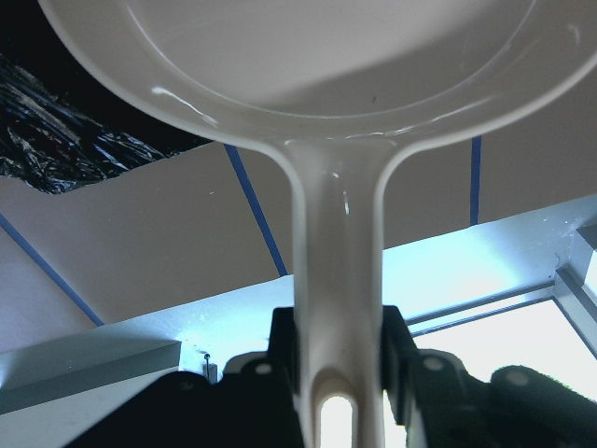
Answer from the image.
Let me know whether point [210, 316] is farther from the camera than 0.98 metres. Yep
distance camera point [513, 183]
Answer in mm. Depth: 495 millimetres.
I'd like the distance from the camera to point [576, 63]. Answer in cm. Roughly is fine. That's 15 centimetres.
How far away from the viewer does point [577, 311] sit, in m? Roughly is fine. About 1.89 metres.
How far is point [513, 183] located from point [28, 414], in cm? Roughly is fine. Looks like 217 centimetres.
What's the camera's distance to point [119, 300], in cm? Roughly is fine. 52 centimetres or so.
